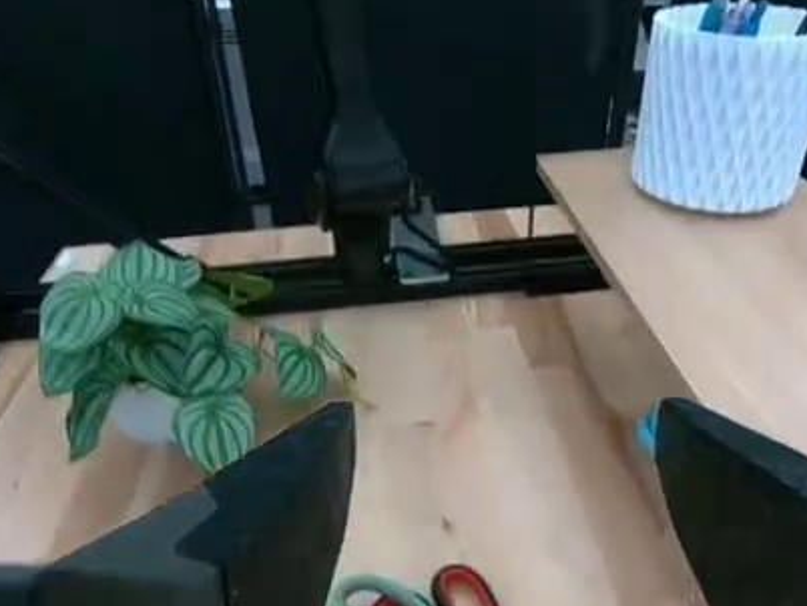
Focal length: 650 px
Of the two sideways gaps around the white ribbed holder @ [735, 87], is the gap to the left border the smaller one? no
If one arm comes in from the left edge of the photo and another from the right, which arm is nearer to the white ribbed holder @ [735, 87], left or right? right
